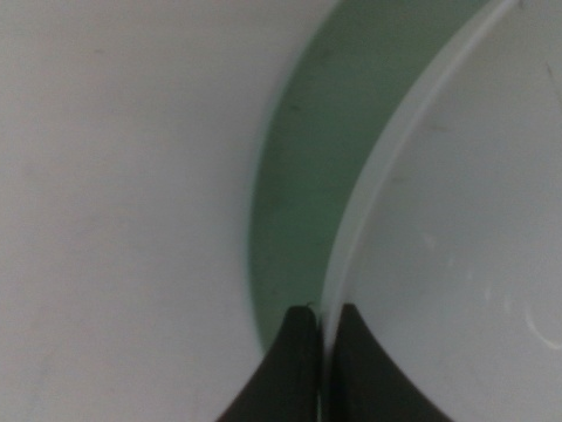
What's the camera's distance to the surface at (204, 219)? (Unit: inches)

That's 6.2 inches.

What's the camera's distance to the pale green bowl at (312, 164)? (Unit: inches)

That's 6.1 inches.

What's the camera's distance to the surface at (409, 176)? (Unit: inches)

That's 4.7 inches.

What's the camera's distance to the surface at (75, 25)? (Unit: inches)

That's 5.7 inches.

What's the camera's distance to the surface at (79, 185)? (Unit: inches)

That's 5.9 inches.

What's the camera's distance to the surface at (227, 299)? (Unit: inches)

That's 6.4 inches.

